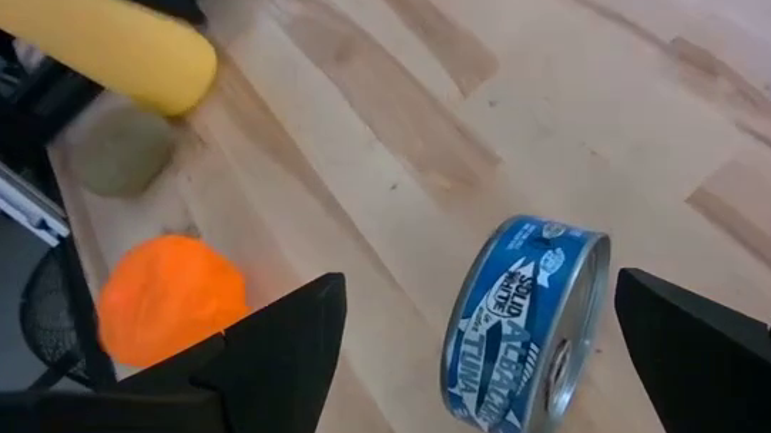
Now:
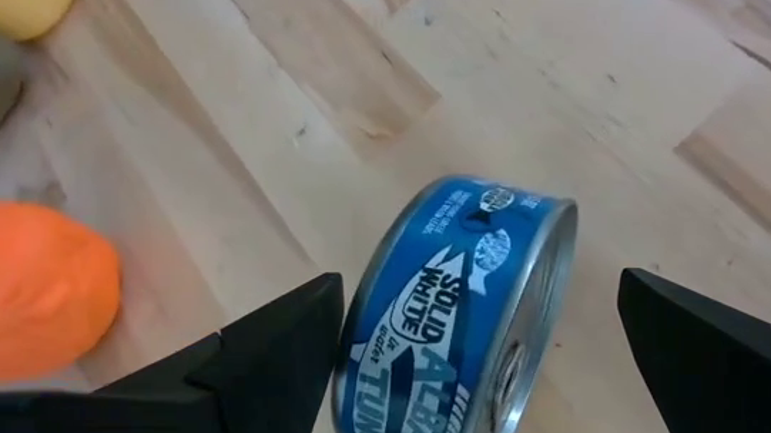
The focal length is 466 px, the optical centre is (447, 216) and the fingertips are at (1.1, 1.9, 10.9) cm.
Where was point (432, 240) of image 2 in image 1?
[513, 253]
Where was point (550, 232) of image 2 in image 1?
[590, 252]
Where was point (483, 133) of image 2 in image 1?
[536, 187]
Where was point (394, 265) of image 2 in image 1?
[488, 268]
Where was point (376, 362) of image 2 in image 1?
[476, 330]
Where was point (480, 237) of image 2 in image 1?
[544, 252]
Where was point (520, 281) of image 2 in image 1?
[571, 279]
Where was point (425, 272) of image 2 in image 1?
[508, 273]
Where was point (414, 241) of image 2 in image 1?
[500, 254]
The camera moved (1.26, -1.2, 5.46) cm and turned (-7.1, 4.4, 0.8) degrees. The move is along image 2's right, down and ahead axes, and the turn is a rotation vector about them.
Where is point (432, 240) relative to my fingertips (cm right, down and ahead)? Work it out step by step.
In image 1: (513, 253)
Lens distortion: small
With the camera's turn undone = (513, 253) rotated by (7.1, -4.4, -0.8) degrees = (477, 194)
Parallax in y = 194 - 240 = -46 px
Pixels from centre = 194 - 216 = -22 px
Depth = (focal length · move down - pixels from centre · move ahead) / parallax = (466 · (-1.2) - (-22) · 5.46) / (-46) = (-559.2 - (-120.12)) / (-46) = -439.08 / (-46) = 9.5 cm
Right of the camera = (x - centre x) · depth / focal length = (432 - 447) · 9.5 / 466 = -0.3 cm
Down from the camera = (y - centre y) · depth / focal length = (240 - 216) · 9.5 / 466 = 0.5 cm
From the fingertips = (right, down, depth) - fingertips = (-0.3, 0.5, 9.5) - (1.1, 1.9, 10.9) = (-1.4, -1.4, -1.4) cm
Between the fingers? maybe
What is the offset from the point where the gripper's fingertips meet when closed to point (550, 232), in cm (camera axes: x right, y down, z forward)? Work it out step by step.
In image 1: (590, 252)
Lens distortion: small
With the camera's turn undone = (590, 252) rotated by (7.1, -4.4, -0.8) degrees = (552, 192)
Parallax in y = 192 - 232 = -40 px
Pixels from centre = 192 - 216 = -24 px
Depth = (focal length · move down - pixels from centre · move ahead) / parallax = (466 · (-1.2) - (-24) · 5.46) / (-40) = (-559.2 - (-131.04)) / (-40) = -428.16 / (-40) = 10.7 cm
Right of the camera = (x - centre x) · depth / focal length = (550 - 447) · 10.7 / 466 = 2.4 cm
Down from the camera = (y - centre y) · depth / focal length = (232 - 216) · 10.7 / 466 = 0.4 cm
From the fingertips = (right, down, depth) - fingertips = (2.4, 0.4, 10.7) - (1.1, 1.9, 10.9) = (1.3, -1.5, -0.2) cm
Between the fingers? maybe
